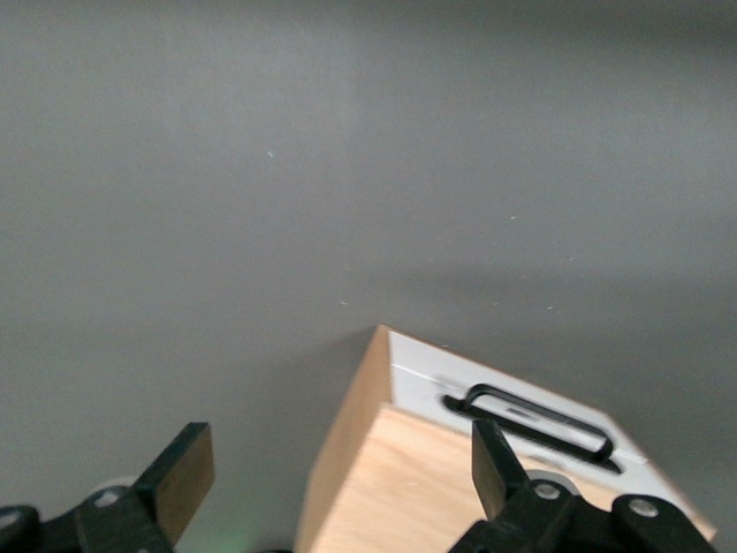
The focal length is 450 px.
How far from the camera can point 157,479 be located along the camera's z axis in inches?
4.58

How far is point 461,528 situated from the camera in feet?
1.334

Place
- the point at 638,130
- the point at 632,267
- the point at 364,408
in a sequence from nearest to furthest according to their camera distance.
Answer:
1. the point at 364,408
2. the point at 638,130
3. the point at 632,267

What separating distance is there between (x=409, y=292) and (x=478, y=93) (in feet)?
0.810

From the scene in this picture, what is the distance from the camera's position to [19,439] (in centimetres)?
61.7

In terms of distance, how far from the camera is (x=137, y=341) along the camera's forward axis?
58.2 cm

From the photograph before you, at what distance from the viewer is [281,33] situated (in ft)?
1.615

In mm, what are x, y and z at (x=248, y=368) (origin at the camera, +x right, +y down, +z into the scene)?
(-164, 115, 591)

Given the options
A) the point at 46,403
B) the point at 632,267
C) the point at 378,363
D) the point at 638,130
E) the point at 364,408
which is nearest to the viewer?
the point at 364,408

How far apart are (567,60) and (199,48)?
413 mm

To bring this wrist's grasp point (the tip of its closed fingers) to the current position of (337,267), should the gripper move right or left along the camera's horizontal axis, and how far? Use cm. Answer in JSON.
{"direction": "left", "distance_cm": 3.2}

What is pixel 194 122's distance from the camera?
20.27 inches

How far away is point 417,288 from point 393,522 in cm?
26.8

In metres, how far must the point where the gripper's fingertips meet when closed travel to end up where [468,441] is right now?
0.249

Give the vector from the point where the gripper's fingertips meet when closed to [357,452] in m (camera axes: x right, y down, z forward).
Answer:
(-0.003, 0.090, 0.234)

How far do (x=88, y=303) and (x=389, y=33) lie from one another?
1.625 ft

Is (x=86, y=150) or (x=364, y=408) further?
(x=86, y=150)

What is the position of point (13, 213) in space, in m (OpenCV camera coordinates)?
(-0.438, -0.083, 0.540)

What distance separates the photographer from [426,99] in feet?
1.672

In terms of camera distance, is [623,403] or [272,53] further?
[623,403]

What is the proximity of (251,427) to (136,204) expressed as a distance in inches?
12.90

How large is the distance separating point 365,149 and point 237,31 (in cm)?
19.0

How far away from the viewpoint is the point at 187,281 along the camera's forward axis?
22.13 inches

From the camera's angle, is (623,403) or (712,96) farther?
(623,403)

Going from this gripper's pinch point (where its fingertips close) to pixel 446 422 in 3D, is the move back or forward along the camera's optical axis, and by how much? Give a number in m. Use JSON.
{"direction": "forward", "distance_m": 0.227}

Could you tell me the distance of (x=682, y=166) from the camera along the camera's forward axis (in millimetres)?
528

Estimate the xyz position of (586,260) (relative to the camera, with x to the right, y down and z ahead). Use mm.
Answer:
(269, -26, 557)
